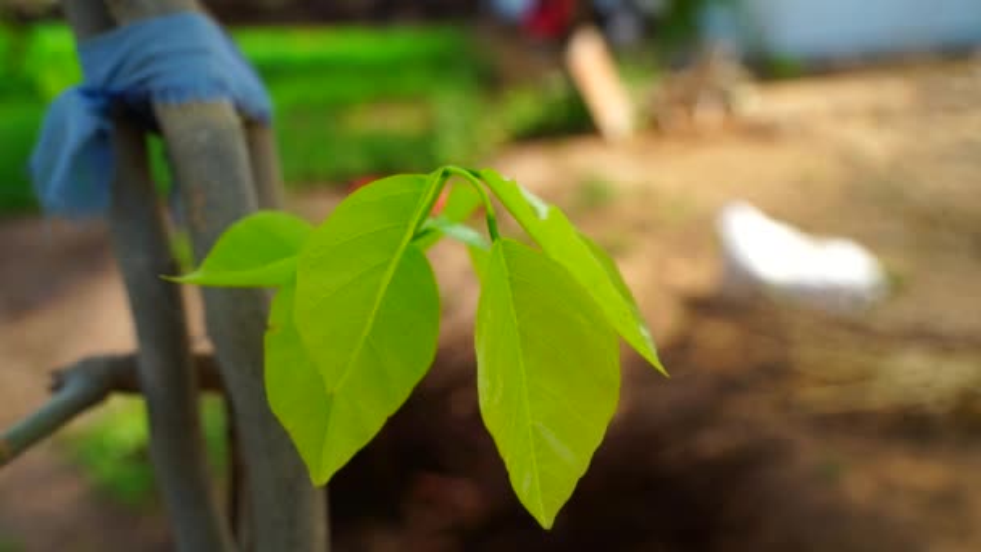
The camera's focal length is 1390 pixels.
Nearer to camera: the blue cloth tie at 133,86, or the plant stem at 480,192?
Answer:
The plant stem.
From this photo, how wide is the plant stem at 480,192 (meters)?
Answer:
Approximately 0.003 meters.
